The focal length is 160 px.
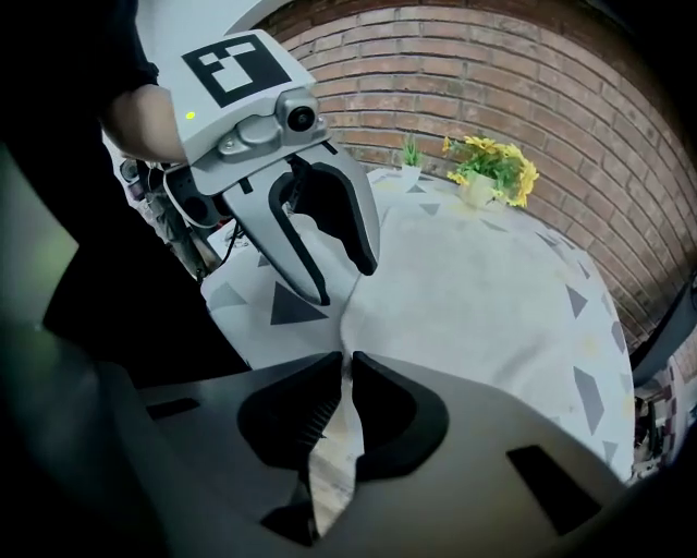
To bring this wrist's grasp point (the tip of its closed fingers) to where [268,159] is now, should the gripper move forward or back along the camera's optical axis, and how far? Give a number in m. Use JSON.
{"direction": "back", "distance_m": 0.020}

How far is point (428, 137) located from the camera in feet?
1.201

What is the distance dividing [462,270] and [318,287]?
0.633 feet

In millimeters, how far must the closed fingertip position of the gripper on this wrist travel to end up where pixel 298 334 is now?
56

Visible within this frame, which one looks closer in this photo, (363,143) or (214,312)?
(214,312)

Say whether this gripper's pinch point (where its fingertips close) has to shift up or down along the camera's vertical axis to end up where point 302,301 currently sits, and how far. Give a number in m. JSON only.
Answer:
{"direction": "up", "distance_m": 0.026}

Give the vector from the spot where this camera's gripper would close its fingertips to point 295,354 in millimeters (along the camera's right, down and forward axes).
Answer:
(-41, 17, 26)

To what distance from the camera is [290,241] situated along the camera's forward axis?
96 millimetres

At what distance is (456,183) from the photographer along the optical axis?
0.413 meters

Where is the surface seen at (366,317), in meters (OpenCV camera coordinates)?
(0.016, 0.041, 0.157)

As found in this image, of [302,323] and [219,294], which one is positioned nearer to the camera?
[302,323]

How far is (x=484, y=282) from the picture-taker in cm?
18.0

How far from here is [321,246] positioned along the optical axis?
0.228 metres

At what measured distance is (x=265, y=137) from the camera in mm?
73

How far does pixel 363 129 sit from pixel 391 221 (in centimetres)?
43.1

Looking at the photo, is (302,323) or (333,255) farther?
(333,255)

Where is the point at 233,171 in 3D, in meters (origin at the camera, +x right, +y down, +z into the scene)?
(-0.070, -0.063, 0.077)

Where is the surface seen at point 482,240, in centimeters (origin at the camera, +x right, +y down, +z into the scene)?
(23.4, -6.3, 24.1)

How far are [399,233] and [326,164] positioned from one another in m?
0.169

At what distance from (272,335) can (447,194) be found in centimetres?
47.6

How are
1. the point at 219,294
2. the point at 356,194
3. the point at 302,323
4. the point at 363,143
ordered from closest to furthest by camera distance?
1. the point at 356,194
2. the point at 302,323
3. the point at 219,294
4. the point at 363,143

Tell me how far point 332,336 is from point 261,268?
132 mm

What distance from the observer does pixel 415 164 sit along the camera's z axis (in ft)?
1.210

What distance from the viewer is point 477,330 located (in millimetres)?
141

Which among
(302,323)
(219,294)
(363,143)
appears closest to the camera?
(302,323)

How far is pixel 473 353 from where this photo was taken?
12.7cm

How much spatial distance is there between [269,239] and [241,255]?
0.172 meters
